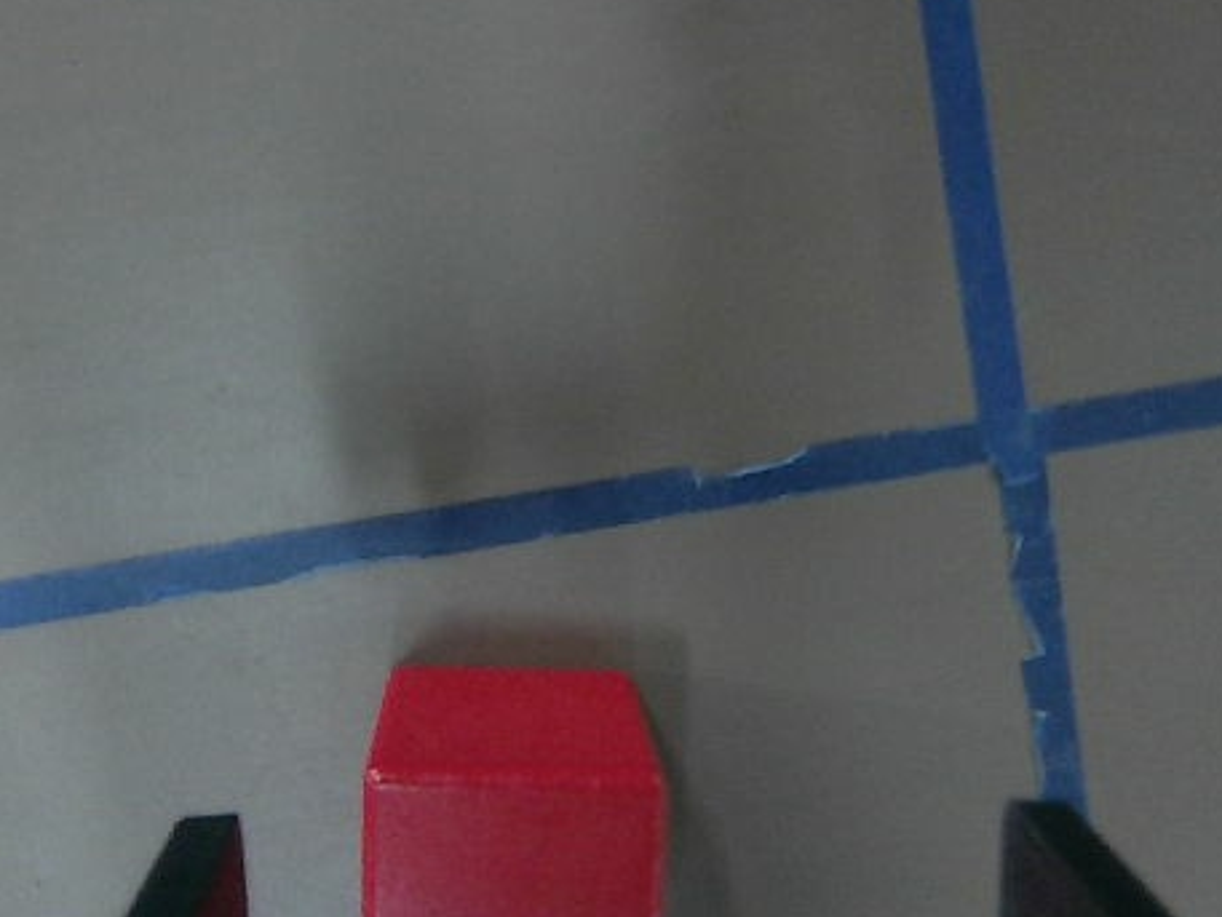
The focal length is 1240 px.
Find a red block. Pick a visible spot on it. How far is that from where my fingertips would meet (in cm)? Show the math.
Where the fingertips would meet: at (614, 837), depth ~ 16.0 cm
Red block: at (514, 795), depth ~ 19.9 cm
Ahead = object depth - fingertip depth = 19.9 - 16.0 = 3.9 cm
Right of the fingertips ~ -1.3 cm
Down from the fingertips ~ 0.7 cm
Total distance = sqrt(ahead**2 + right**2 + down**2) = sqrt(3.9**2 + (-1.3)**2 + 0.7**2) = 4.2 cm
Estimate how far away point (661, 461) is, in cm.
24.1
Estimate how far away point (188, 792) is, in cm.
24.8
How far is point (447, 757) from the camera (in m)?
0.205
